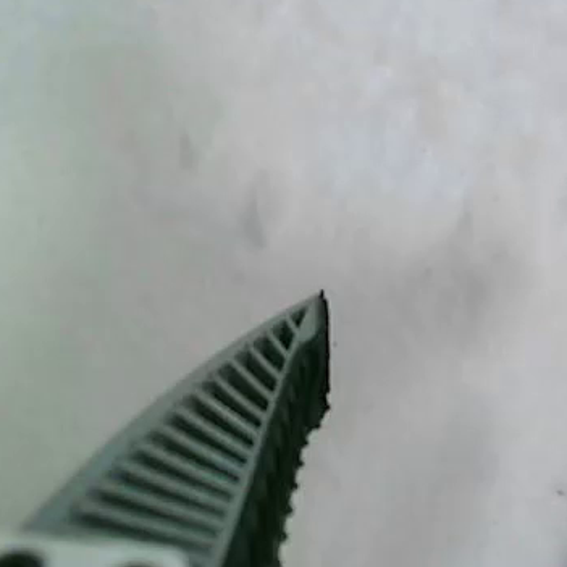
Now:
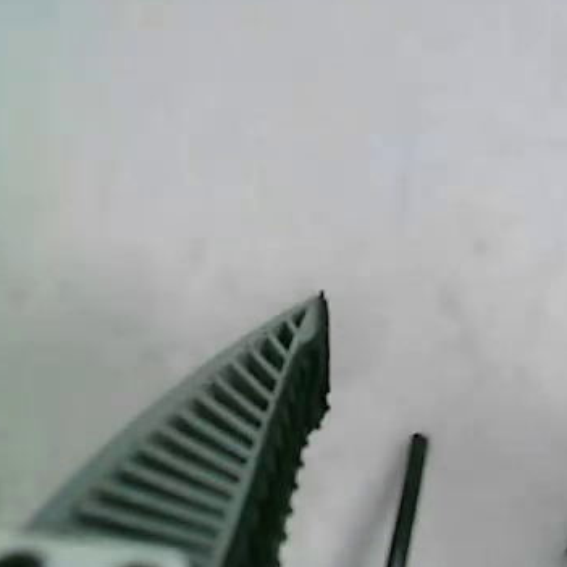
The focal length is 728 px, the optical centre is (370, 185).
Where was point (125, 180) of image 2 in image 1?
out of view
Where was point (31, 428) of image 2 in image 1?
[270, 171]
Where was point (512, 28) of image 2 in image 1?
out of view
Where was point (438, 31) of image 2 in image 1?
out of view
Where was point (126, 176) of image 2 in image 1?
out of view
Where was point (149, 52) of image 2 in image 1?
out of view
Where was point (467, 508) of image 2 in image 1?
out of view
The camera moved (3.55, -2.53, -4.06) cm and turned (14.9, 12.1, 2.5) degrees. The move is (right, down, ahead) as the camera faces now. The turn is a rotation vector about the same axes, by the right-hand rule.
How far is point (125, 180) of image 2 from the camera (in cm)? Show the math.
In image 1: out of view, so can't triangulate
Depth by eye ≈ 25.5 cm
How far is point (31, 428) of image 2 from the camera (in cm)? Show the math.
In image 1: (270, 171)
Lens distortion: small
With the camera's turn undone = (270, 171) rotated by (-14.9, -12.1, -2.5) degrees = (103, 378)
Disparity in x = 103 − 31 = 72 px
Pixels from centre = 103 − 370 = -267 px
Depth = (focal length × move right − pixels from centre × move ahead) / disparity = (728 × 3.55 − (-267) × (-4.06)) / 72 = (2584.4 − 1084.02) / 72 = 1500.38 / 72 = 20.8 cm
